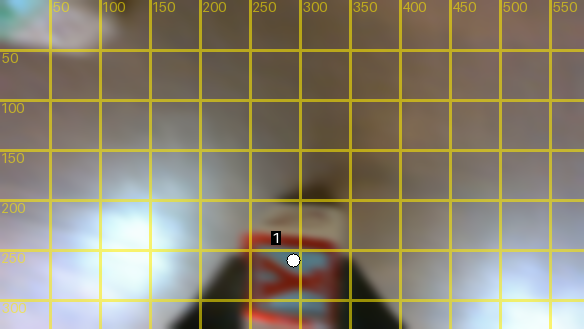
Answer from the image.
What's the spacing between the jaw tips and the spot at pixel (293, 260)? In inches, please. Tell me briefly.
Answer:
The gap is 0.6 inches.
